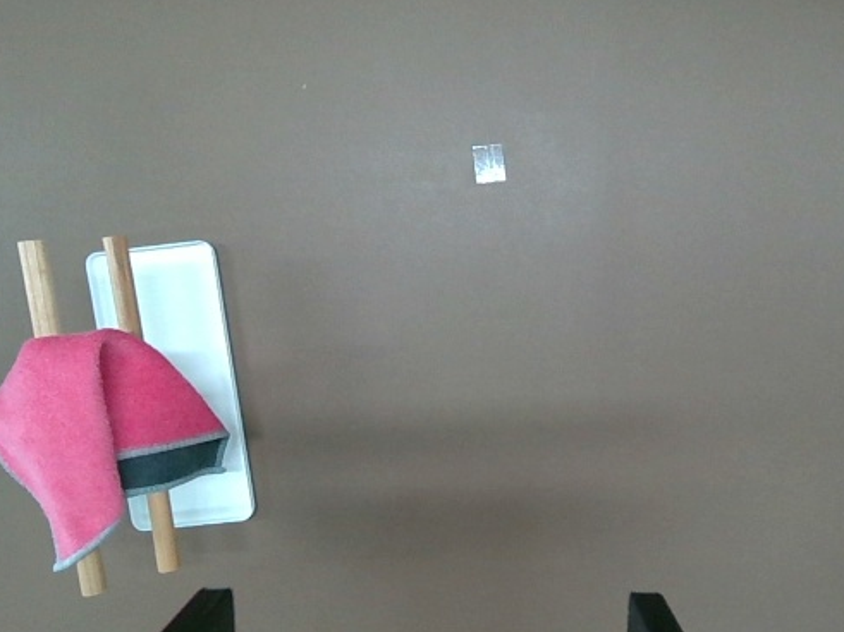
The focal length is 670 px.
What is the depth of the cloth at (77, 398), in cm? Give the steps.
Actual span ≈ 12.0 cm
Endpoints: (40, 339), (136, 493)
Span in pixels = √((136 − 40)² + (493 − 339)²) = 181 px
Distance = focal length × actual span / span in pixels = 670 × 12.0 / 181 = 44.4 cm
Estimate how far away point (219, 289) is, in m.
0.549
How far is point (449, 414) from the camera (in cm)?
56.3
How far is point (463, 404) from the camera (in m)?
0.562
